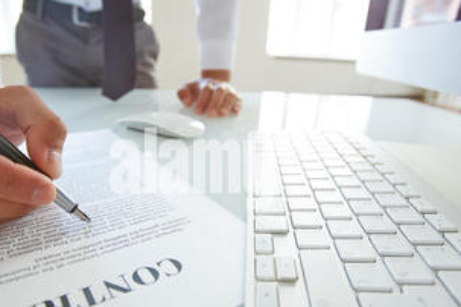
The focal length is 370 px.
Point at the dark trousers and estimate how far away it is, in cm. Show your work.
Position in the image: (76, 52)
Opposite edges: (15, 47), (155, 60)
Span in pixels = √((155 - 15)² + (60 - 47)²) = 141 px
True span ≈ 32.4 cm
Distance = focal length × true span / span in pixels = 370 × 32.4 / 141 = 85.0 cm
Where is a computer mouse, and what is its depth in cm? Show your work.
Position in the image: (166, 123)
Opposite edges: (120, 119), (204, 128)
Span in pixels = √((204 - 120)² + (128 - 119)²) = 84 px
True span ≈ 11.4 cm
Distance = focal length × true span / span in pixels = 370 × 11.4 / 84 = 50.2 cm
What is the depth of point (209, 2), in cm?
91.4
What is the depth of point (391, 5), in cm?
52.8
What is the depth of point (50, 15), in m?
0.812
